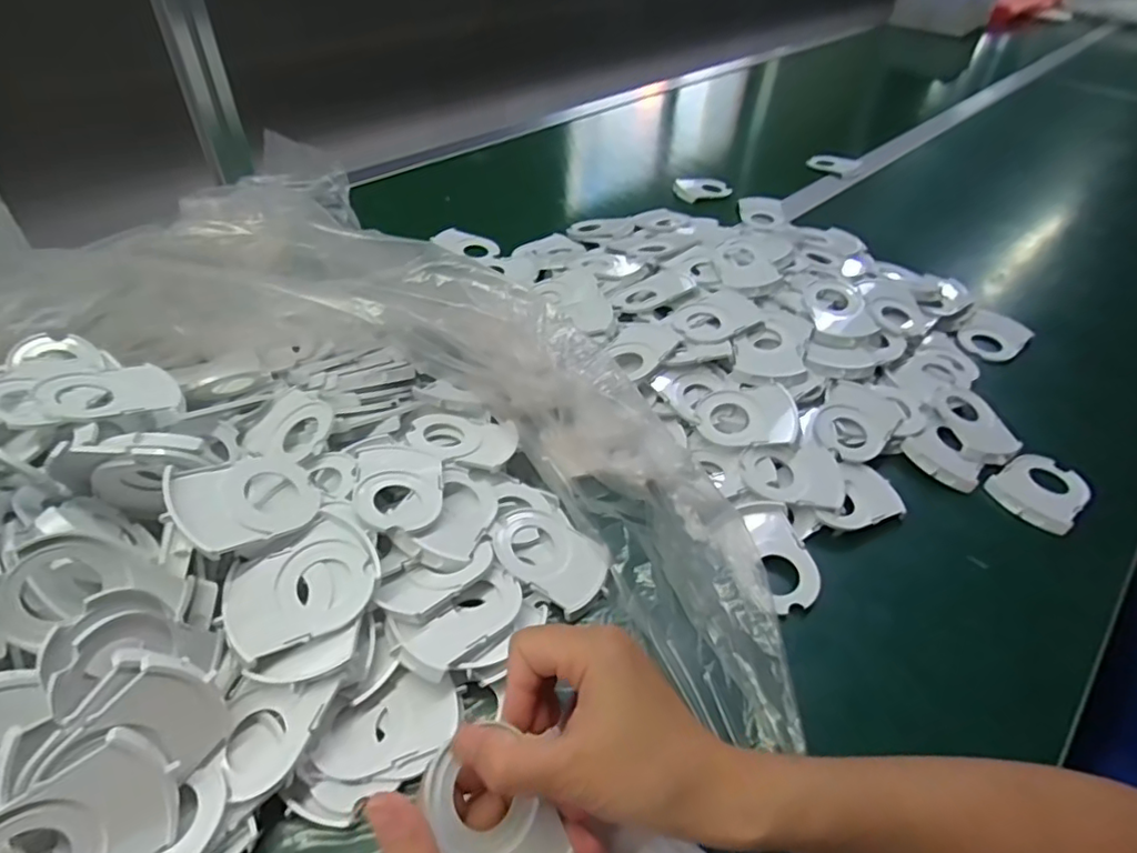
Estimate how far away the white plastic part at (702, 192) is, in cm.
89.0
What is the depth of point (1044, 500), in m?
0.485
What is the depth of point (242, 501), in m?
0.354
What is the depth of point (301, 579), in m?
0.343
